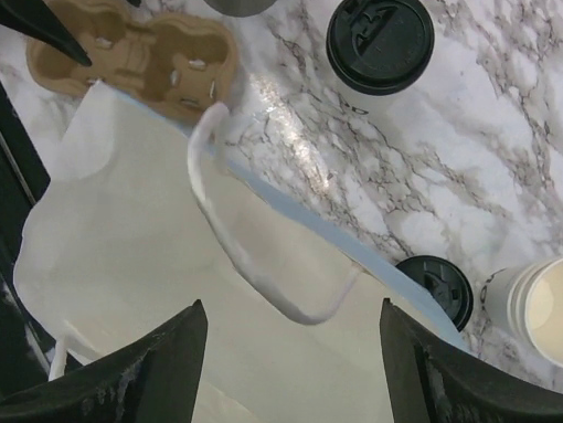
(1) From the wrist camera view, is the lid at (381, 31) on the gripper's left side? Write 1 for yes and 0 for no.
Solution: 0
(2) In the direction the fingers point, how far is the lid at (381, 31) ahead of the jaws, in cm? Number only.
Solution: 28.9
